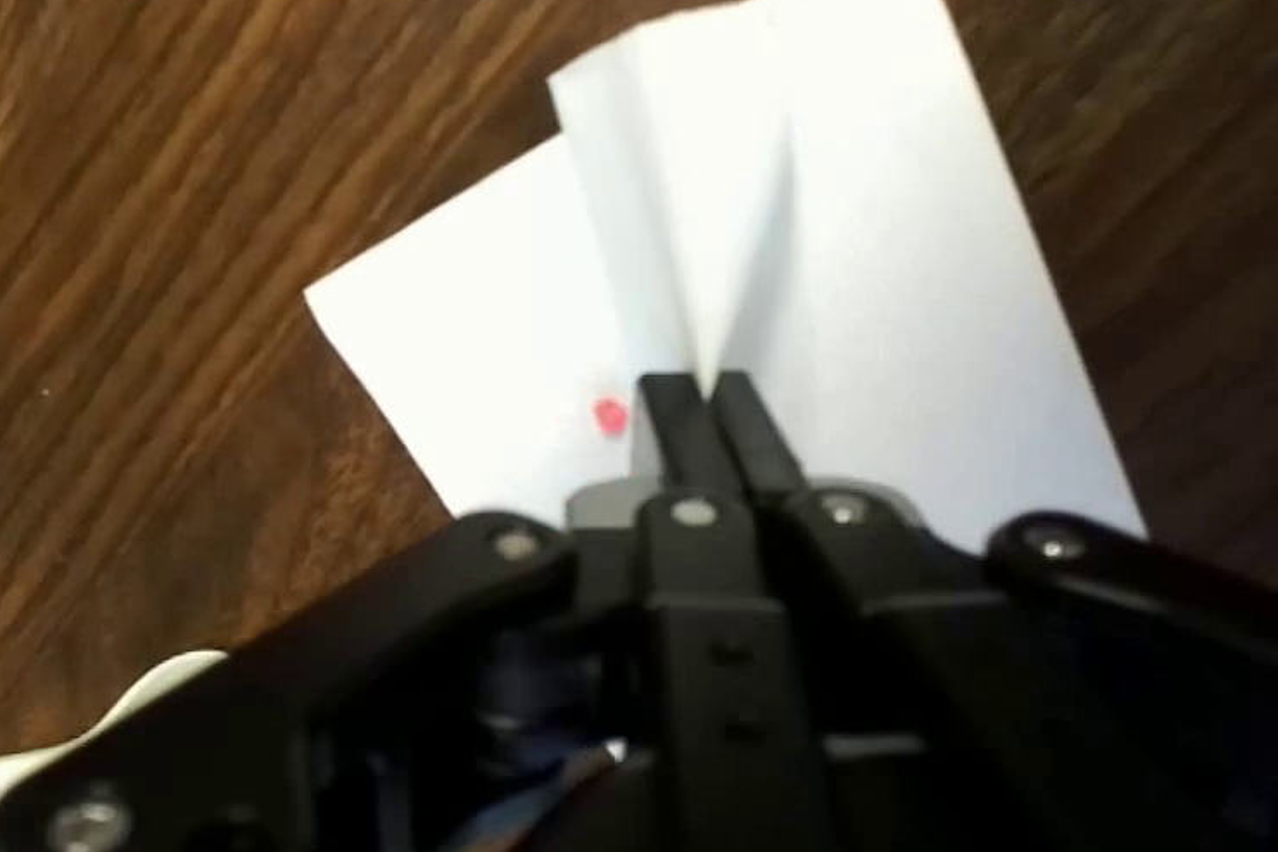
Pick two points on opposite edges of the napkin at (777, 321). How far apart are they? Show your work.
Real span: about 11.2 cm
Edges: (414, 459), (1029, 226)
Apparent span = sqrt((1029 - 414)^2 + (459 - 226)^2) = 658 px
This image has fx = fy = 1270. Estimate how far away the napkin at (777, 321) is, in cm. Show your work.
Distance from the camera = focal length * real span / apparent span = 1270 * 11.2 / 658 = 21.6 cm
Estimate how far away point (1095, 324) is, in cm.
20.3
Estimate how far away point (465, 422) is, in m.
0.23
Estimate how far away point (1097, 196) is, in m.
0.20
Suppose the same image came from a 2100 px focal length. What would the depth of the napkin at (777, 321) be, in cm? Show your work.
Distance from the camera = focal length * real span / apparent span = 2100 * 11.2 / 658 = 35.7 cm
